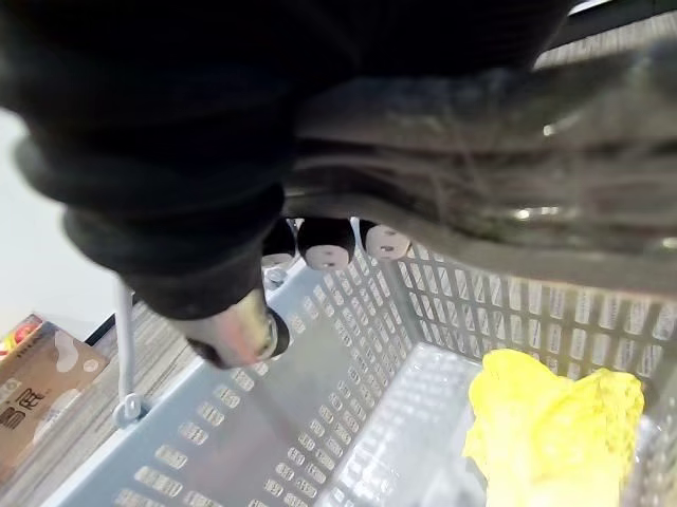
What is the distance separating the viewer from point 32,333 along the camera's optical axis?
1.185m

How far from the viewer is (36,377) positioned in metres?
1.041

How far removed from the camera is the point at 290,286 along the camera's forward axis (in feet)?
0.742

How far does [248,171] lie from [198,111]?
1.2 cm

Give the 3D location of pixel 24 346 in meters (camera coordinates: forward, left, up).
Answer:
(1.073, 1.043, -0.280)

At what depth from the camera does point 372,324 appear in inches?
12.81

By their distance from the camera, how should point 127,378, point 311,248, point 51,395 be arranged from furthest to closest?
point 51,395, point 127,378, point 311,248

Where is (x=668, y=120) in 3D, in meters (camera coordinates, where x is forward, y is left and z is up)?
(0.038, -0.041, 0.018)

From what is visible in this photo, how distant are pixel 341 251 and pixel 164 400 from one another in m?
0.161

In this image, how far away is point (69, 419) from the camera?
968 millimetres

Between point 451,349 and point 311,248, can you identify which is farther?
point 451,349

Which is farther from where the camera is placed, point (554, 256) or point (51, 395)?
point (51, 395)

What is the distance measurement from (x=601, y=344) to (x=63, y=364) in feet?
4.960

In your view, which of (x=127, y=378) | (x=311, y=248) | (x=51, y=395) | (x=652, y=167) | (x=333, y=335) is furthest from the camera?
(x=51, y=395)

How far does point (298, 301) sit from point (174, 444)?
0.119 meters

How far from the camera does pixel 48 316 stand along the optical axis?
124.6 centimetres

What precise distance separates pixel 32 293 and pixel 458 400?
5.102 feet

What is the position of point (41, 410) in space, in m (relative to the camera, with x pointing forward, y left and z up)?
(1.049, 0.966, -0.487)

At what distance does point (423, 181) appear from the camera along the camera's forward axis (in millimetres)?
61

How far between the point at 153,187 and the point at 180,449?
0.212 meters

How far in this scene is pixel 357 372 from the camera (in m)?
0.354

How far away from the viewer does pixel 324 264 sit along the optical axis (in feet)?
0.374

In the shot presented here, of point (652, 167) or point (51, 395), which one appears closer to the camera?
point (652, 167)
